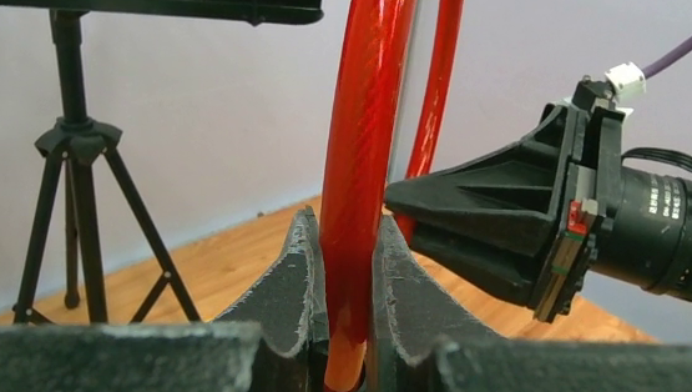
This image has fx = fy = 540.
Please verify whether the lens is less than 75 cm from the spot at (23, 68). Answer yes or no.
yes
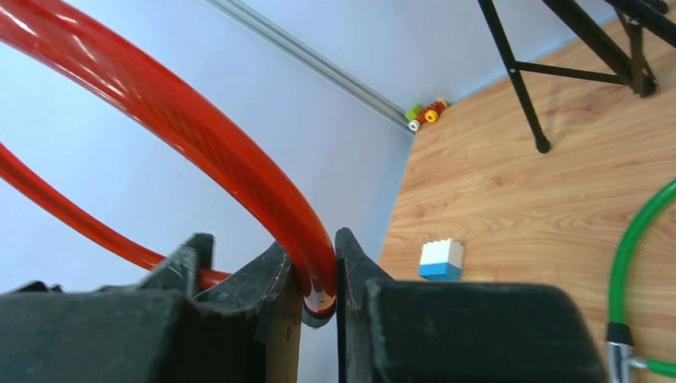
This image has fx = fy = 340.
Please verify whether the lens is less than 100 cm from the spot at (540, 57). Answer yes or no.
yes
